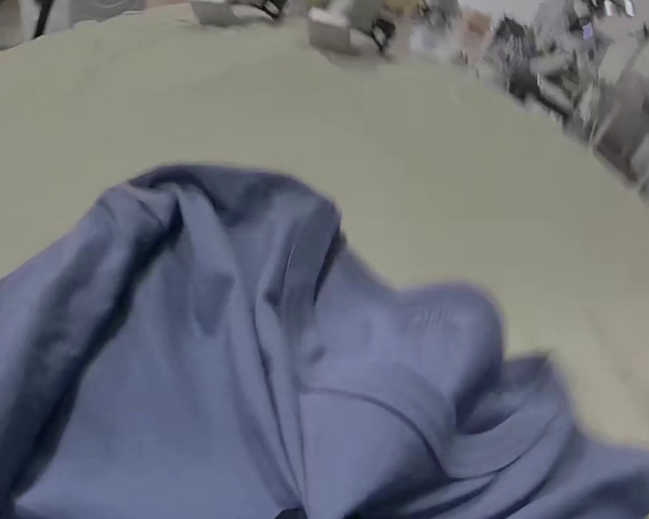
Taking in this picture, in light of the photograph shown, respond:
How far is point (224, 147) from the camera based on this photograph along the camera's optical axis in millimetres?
283

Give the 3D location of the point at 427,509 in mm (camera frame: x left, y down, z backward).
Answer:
(-39, 90, -116)

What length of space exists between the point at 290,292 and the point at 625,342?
0.33 meters

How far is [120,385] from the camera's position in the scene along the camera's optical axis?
143 millimetres

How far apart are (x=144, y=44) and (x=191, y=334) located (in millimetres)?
495

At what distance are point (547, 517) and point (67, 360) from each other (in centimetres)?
22.4

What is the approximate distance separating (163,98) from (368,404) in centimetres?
33.4

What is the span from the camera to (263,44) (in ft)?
1.86

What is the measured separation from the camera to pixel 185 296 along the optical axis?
17.5 cm

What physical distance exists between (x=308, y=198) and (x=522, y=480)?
0.18 m

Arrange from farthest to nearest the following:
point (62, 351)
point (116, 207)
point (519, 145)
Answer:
point (519, 145)
point (116, 207)
point (62, 351)

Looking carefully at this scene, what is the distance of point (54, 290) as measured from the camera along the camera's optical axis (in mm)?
142

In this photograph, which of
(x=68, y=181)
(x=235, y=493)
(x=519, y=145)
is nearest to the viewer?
(x=235, y=493)

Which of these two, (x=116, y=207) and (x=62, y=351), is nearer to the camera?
(x=62, y=351)

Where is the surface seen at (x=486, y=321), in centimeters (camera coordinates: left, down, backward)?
(-7.1, 2.4, -15.6)

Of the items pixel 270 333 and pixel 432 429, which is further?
pixel 270 333

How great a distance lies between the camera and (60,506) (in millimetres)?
105

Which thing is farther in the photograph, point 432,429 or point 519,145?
point 519,145

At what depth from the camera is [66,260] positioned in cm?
15.1

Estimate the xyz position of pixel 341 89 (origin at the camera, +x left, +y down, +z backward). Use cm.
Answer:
(-2.1, -22.1, -47.0)

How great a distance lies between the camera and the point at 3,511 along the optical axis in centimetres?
9.9

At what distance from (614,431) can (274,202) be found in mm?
278

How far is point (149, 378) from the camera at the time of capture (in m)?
0.15
